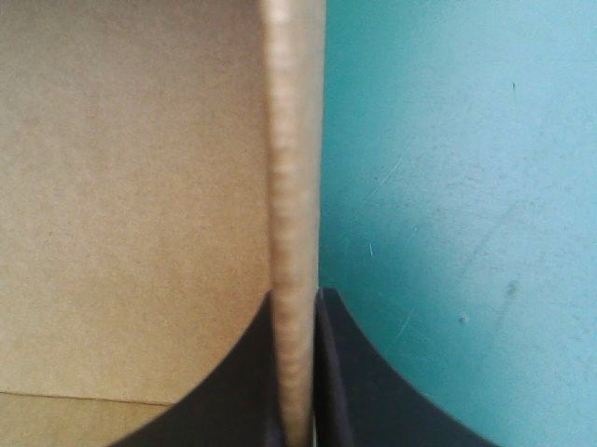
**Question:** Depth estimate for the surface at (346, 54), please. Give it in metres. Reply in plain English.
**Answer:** The surface at (346, 54) is at a depth of 0.393 m.

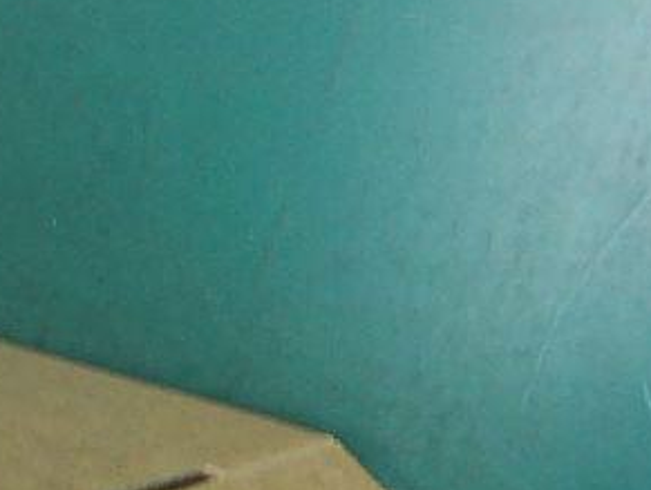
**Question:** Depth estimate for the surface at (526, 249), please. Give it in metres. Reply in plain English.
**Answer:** The surface at (526, 249) is at a depth of 0.261 m.

